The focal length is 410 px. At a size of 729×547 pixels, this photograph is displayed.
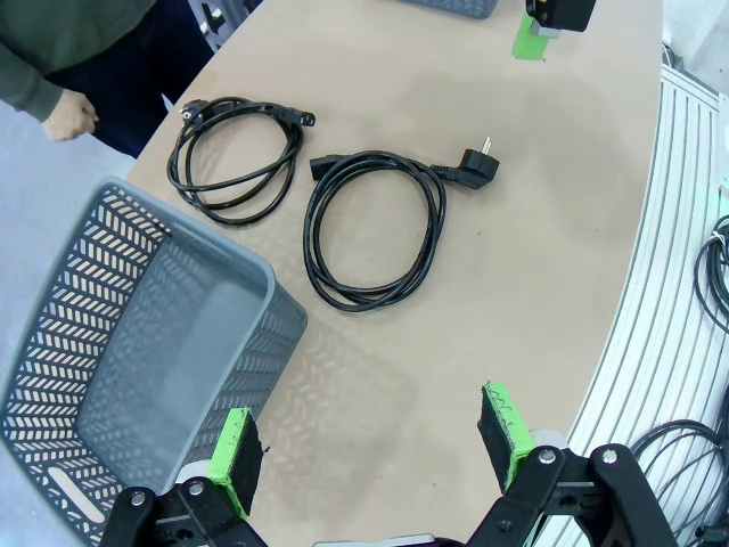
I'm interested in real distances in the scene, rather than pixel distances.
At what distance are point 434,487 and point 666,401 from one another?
38.0 cm

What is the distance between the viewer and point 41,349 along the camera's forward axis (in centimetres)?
32.3

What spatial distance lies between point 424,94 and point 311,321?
0.947 ft

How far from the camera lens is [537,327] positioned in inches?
14.45

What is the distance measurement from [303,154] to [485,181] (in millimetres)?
201

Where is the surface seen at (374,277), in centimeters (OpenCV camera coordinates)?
(1.0, -0.2, 39.9)

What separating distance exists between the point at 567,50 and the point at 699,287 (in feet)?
1.306

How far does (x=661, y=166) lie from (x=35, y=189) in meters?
2.403

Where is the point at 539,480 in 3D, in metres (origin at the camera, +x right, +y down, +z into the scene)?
(0.041, 0.047, 0.082)

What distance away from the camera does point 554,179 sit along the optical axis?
400 millimetres

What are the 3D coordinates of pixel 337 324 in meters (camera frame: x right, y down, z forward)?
(-0.025, 0.043, 0.393)

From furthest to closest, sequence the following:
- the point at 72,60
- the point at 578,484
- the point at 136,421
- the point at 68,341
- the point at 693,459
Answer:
the point at 72,60
the point at 693,459
the point at 136,421
the point at 68,341
the point at 578,484

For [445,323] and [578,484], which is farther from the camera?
[445,323]

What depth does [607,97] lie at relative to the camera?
16.41 inches

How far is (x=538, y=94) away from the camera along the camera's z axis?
1.406 ft

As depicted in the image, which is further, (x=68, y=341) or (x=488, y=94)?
(x=488, y=94)

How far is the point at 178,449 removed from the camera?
1.238 feet

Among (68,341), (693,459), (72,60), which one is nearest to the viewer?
(68,341)

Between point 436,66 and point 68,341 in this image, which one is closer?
point 68,341

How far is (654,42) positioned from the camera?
431 mm

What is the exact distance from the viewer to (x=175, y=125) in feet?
1.593

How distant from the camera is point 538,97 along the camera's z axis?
427 mm

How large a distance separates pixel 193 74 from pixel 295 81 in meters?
0.573
